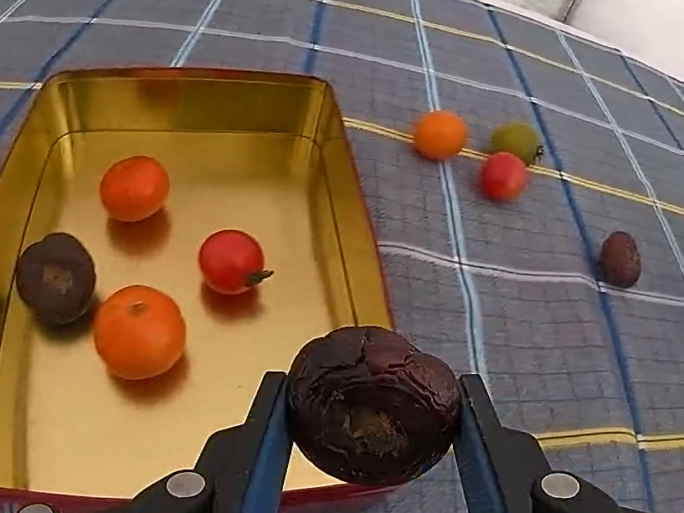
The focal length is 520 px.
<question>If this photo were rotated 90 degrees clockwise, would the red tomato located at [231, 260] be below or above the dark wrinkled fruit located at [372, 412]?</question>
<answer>above</answer>
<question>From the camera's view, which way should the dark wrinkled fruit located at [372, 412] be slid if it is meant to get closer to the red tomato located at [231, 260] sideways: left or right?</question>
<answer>left</answer>
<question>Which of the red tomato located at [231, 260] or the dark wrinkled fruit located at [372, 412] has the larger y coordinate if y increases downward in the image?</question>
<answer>the dark wrinkled fruit</answer>
